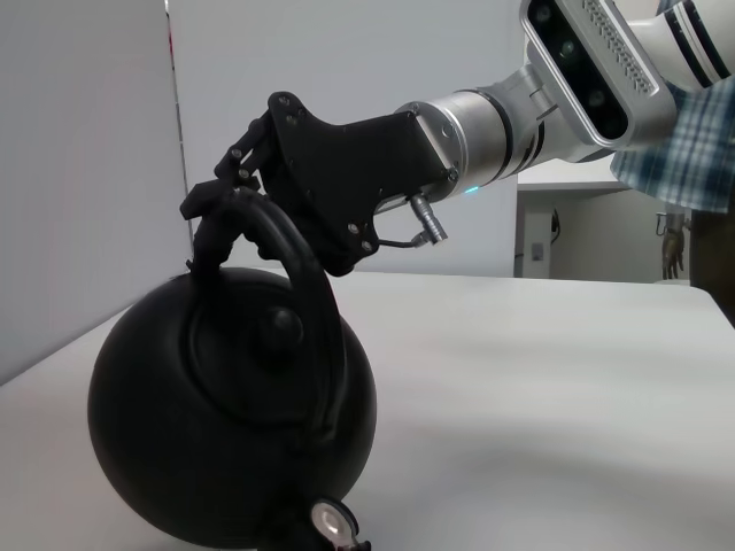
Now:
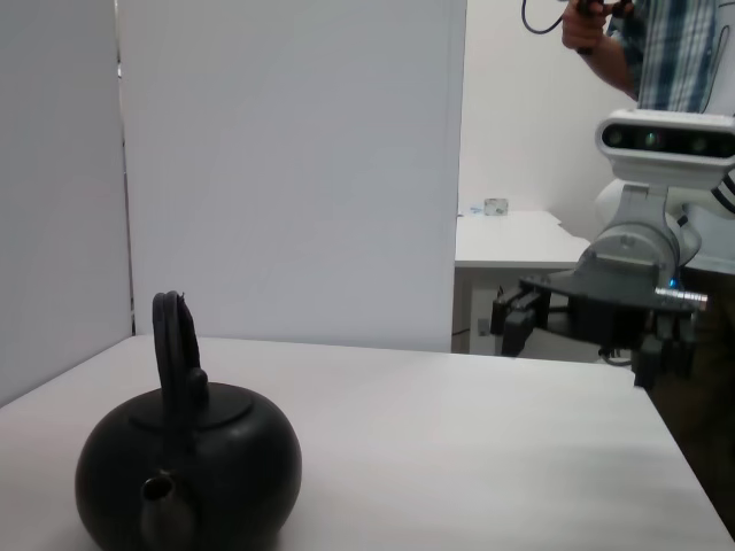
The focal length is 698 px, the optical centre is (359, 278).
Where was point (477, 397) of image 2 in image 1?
[546, 321]
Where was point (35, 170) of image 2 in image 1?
[92, 102]
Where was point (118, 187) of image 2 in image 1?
[173, 118]
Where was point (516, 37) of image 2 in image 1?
out of view
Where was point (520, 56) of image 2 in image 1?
out of view
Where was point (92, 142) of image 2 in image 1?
[145, 72]
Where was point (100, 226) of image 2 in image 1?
[158, 158]
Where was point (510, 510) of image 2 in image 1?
[589, 432]
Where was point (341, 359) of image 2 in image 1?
[403, 286]
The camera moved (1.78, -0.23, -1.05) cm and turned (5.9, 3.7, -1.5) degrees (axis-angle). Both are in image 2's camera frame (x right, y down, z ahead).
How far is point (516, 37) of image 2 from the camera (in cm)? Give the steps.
In image 1: out of view, so can't triangulate
Estimated depth ≈ 243.2 cm
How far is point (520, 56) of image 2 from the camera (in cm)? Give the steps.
In image 1: out of view, so can't triangulate
Estimated depth ≈ 244.4 cm
